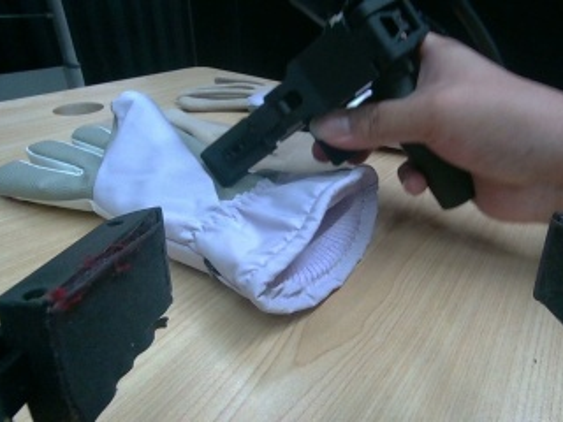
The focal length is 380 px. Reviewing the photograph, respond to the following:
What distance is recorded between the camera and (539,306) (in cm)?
17.5

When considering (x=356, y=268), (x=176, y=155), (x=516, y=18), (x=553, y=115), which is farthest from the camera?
(x=516, y=18)

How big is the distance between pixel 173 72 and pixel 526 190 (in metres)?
0.557

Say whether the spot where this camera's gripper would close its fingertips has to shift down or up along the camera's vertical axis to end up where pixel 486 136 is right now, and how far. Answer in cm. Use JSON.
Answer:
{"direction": "up", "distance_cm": 4.0}

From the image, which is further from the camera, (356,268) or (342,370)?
(356,268)

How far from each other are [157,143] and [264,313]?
4.73 inches

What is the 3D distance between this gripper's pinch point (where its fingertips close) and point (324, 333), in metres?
0.071

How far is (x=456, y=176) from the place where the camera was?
19.0cm

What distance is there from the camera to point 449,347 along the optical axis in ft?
0.517

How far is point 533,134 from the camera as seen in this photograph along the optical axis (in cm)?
15.1

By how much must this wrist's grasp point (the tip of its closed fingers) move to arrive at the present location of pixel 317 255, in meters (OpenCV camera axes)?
(-0.002, 0.014, 0.072)

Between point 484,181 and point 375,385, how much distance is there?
0.110 m

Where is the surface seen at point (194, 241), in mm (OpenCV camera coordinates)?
(-39, 14, 176)

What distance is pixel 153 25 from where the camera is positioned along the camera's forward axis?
0.975 metres

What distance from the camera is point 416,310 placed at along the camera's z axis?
17.6 cm

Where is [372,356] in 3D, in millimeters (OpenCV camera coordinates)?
(38, 60, 155)

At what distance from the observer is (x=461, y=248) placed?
0.216 meters

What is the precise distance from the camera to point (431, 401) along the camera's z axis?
0.137m

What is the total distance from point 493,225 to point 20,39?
3.644ft

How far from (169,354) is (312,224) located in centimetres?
8.0

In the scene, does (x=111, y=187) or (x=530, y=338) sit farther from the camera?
(x=111, y=187)

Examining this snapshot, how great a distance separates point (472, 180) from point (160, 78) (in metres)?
0.510

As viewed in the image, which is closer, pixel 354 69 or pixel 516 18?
pixel 354 69

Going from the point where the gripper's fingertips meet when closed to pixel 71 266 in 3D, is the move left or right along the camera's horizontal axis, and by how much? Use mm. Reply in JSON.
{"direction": "left", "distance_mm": 54}

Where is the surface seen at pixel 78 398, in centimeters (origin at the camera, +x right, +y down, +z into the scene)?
(-3.2, 2.9, 6.2)

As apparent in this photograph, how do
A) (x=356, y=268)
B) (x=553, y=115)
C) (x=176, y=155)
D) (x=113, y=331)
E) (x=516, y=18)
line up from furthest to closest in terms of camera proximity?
(x=516, y=18)
(x=176, y=155)
(x=356, y=268)
(x=553, y=115)
(x=113, y=331)

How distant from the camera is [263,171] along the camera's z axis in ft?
0.866
